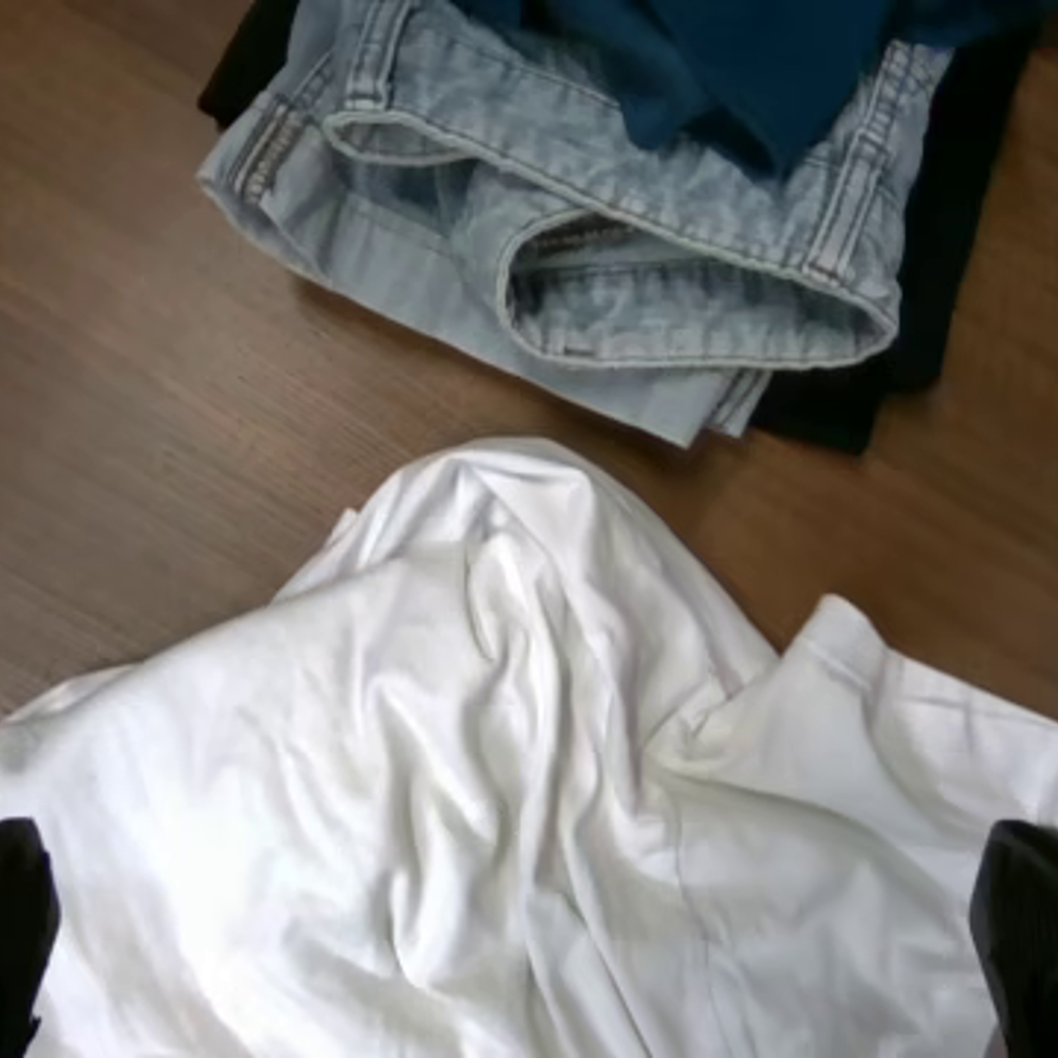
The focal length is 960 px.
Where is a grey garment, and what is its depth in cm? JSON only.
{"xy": [424, 171], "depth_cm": 31.7}
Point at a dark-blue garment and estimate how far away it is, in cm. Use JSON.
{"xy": [733, 72], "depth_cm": 27.4}
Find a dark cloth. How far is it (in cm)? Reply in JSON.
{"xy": [818, 407], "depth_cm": 35.5}
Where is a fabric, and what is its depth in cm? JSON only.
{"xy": [471, 812], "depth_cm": 30.8}
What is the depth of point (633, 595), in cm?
32.5
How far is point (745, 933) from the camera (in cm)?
33.8
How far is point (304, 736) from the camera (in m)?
0.304
